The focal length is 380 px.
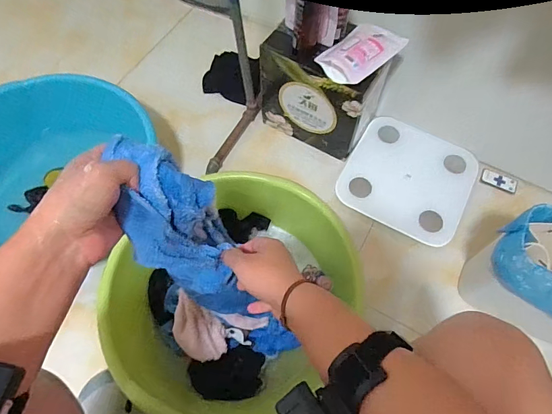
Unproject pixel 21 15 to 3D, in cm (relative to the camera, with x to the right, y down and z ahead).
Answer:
(-76.8, -58.2, 120.0)

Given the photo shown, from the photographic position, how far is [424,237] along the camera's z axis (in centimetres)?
85.1

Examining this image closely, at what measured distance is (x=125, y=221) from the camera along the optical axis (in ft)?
1.131

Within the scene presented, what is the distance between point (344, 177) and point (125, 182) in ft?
2.181

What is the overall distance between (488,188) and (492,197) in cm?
2.4

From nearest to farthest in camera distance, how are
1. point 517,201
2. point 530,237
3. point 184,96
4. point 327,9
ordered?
1. point 530,237
2. point 327,9
3. point 517,201
4. point 184,96

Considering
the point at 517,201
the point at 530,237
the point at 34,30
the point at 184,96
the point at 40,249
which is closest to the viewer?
the point at 40,249

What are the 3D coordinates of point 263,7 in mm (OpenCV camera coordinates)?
(-31, -541, 1047)

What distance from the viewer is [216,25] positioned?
1.089 metres

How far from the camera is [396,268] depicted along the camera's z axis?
858 mm

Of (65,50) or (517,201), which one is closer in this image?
(517,201)

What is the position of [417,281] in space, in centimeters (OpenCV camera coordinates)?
(31.5, 16.5, 83.9)

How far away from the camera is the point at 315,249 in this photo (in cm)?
82.9

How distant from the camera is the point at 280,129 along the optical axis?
1005 mm

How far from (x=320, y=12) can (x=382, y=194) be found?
0.421 meters

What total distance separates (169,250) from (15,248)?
0.134 meters

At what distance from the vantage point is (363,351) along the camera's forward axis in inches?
11.16

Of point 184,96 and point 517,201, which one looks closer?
point 517,201

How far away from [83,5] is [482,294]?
139.0 cm

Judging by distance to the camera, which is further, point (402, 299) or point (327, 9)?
point (402, 299)

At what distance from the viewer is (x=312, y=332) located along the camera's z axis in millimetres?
337

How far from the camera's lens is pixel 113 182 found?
31.3cm

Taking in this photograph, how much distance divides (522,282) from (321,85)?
514 millimetres
